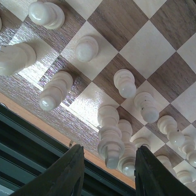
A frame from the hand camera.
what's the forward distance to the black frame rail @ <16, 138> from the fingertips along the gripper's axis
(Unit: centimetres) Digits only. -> 7.5
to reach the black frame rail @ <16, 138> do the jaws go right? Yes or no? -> no
